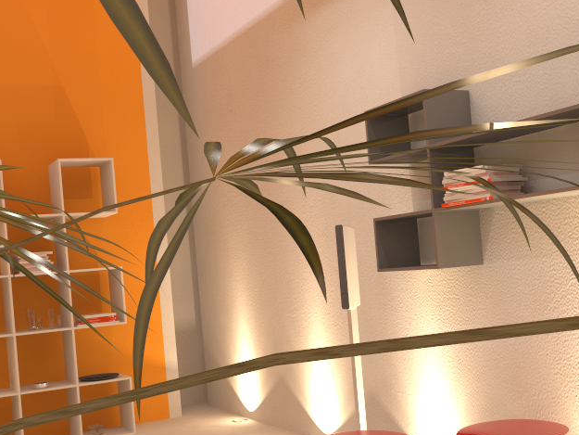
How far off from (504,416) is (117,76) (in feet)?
13.6

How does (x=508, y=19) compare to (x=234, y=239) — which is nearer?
(x=508, y=19)

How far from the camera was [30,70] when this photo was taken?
242 inches

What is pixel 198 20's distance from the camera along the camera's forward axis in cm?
660

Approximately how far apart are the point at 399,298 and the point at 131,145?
2986 millimetres

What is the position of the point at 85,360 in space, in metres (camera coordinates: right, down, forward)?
(-1.53, 1.07, 6.14)

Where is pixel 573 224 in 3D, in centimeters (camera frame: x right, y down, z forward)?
(111, 3, 322)

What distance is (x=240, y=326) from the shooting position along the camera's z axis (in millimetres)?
6177

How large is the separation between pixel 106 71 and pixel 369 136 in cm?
307

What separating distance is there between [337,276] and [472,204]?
161cm

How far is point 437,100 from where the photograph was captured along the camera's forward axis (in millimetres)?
3657

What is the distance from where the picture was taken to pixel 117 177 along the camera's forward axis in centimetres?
638

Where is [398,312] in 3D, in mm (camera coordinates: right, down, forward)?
(576, 499, 4308)

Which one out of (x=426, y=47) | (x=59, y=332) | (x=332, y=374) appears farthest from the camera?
(x=59, y=332)

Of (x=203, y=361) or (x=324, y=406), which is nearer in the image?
(x=324, y=406)

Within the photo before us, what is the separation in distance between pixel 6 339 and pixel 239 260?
1.76m

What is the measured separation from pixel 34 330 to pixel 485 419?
11.0ft

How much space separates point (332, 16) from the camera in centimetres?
478

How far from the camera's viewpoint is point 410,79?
413 centimetres

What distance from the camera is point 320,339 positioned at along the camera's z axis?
507cm

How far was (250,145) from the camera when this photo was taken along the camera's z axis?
4.22ft

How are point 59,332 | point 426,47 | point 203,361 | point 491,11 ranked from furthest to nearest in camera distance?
point 203,361
point 59,332
point 426,47
point 491,11

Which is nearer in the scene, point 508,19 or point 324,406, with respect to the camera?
point 508,19
